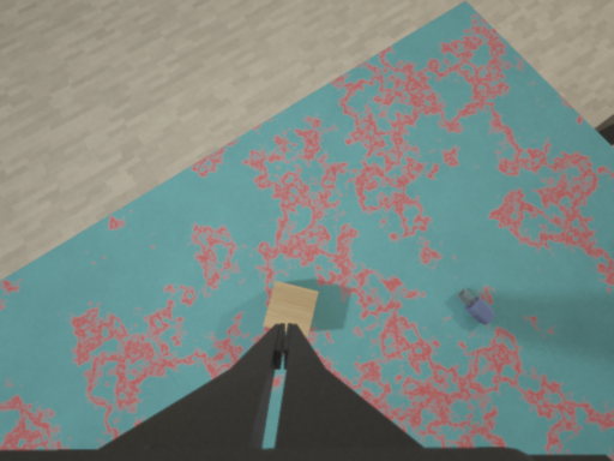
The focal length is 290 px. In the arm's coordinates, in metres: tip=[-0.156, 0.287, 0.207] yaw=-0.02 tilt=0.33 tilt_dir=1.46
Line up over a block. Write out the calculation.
Block: pixel (290, 306)
Going straight down, the gripper lands at: (293, 312)
Offset right in the image ~ -0.002 m
Offset up in the image ~ 0.005 m
Image right, in the arm's axes = (cos(yaw), sin(yaw)) = (cos(-0.02), sin(-0.02)) = (1.000, -0.020)
Image up, in the arm's axes = (-sin(yaw), cos(yaw)) = (0.020, 1.000)
Move = offset right * image right + offset up * image up = -0.002 * (1.000, -0.020) + 0.005 * (0.020, 1.000) = (-0.002, 0.005) m
Target = tip + move = (-0.156, 0.287) + (-0.002, 0.005) = (-0.158, 0.292) m
Length of the move = sqrt((-0.002)**2 + 0.005**2) = 0.005 m
Lined up before the move (within 0.02 m)? 0.005 < 0.02, so yes
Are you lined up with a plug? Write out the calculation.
Plug: pixel (476, 306)
Going straight down, the gripper lands at: (293, 312)
Offset right in the image ~ 0.191 m
Offset up in the image ~ 0.001 m
Image right, in the arm's axes = (cos(yaw), sin(yaw)) = (cos(-0.02), sin(-0.02)) = (1.000, -0.020)
Image up, in the arm's axes = (-sin(yaw), cos(yaw)) = (0.020, 1.000)
Move = offset right * image right + offset up * image up = 0.191 * (1.000, -0.020) + 0.001 * (0.020, 1.000) = (0.191, -0.003) m
Target = tip + move = (-0.156, 0.287) + (0.191, -0.003) = (0.035, 0.284) m
Length of the move = sqrt(0.191**2 + (-0.003)**2) = 0.191 m
Lined up (within 0.02 m)? 0.191 >= 0.02, so no
